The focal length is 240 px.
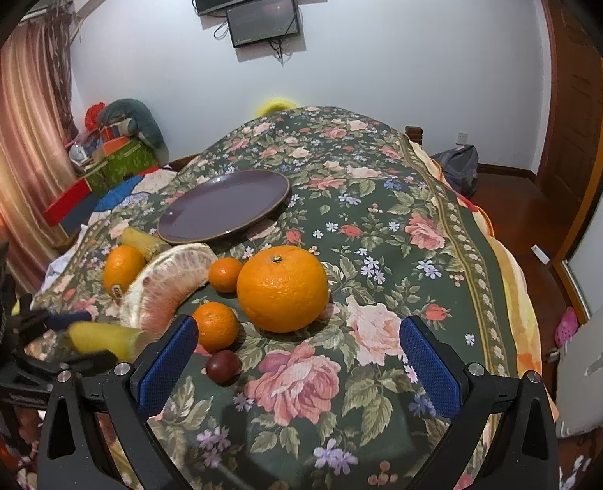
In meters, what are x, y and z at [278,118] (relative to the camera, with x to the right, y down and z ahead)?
(-0.062, -0.349, 0.601)

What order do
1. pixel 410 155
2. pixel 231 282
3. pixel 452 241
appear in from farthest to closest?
pixel 410 155 > pixel 452 241 > pixel 231 282

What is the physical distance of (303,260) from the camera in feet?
0.541

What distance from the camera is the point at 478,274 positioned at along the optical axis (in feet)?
0.651

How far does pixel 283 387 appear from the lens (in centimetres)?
13.6

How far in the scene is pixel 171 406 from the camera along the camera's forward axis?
4.75 inches

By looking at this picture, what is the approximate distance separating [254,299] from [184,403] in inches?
3.60

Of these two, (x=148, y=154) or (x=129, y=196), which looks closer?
(x=129, y=196)

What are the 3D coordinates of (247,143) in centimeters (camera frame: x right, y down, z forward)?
(-14.1, -26.7, 58.1)

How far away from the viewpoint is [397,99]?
48.01 inches

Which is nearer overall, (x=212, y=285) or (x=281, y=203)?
(x=212, y=285)

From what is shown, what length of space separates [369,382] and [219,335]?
109 mm

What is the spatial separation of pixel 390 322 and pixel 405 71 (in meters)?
1.538

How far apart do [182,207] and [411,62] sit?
1.511m

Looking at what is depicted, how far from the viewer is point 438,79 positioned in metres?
1.062

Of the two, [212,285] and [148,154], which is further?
[148,154]

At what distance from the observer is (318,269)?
0.545 feet

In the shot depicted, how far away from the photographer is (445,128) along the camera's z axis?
4.218 ft

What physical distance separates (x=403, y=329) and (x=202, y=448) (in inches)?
5.43

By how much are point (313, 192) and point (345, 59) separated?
1298 mm

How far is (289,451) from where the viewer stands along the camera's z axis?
102mm

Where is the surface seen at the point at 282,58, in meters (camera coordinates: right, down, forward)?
(-0.105, -1.100, 1.106)

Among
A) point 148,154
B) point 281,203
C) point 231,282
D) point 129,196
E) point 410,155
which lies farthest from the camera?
point 148,154
